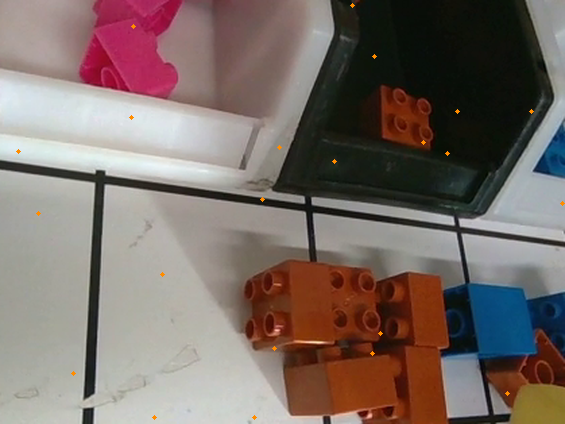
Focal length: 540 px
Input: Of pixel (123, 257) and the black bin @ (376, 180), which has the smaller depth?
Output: pixel (123, 257)
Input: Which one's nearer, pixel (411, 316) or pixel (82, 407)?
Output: pixel (82, 407)
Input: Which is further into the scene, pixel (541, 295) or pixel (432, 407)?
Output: pixel (541, 295)
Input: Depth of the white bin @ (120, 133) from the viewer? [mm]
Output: 180 mm
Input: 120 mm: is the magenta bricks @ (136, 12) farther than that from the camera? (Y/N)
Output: Y
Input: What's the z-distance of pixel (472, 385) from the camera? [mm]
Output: 276 mm
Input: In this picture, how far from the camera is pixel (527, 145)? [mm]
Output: 259 mm
